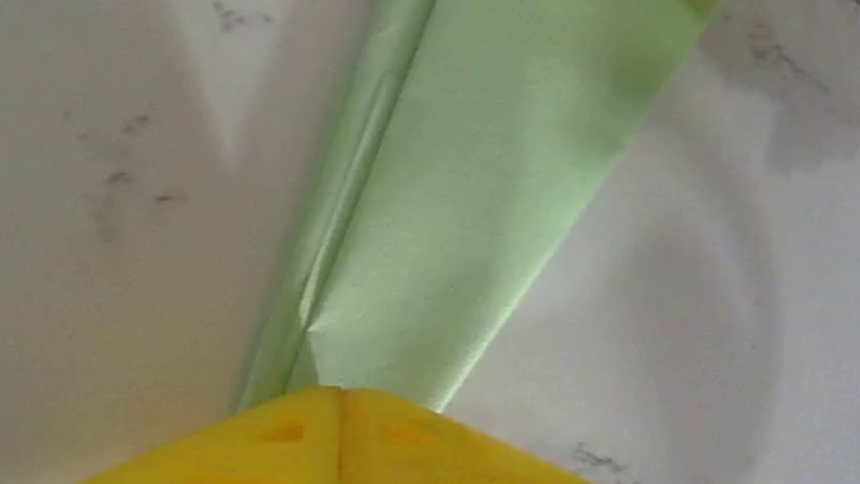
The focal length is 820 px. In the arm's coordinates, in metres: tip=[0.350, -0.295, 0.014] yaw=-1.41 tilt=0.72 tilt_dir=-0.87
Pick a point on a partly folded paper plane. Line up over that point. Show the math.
Partly folded paper plane: at (514, 61)
Where the gripper would land: (329, 426)
Error right in the picture: about 0.029 m
Error up in the picture: about 0.042 m
Picture right, in the arm's axes = (cos(yaw), sin(yaw)) = (cos(-1.41), sin(-1.41)) = (0.160, -0.987)
Picture up, in the arm's axes = (-sin(yaw), cos(yaw)) = (0.987, 0.160)
Move = error right * picture right + error up * picture up = 0.029 * (0.160, -0.987) + 0.042 * (0.987, 0.160) = (0.046, -0.022) m
New position = tip + move = (0.350, -0.295) + (0.046, -0.022) = (0.396, -0.317) m
Length of the move = sqrt(0.046^2 + (-0.022)^2) = 0.051 m
Lined up before moving (within 0.02 m)? 0.051 >= 0.02, so no
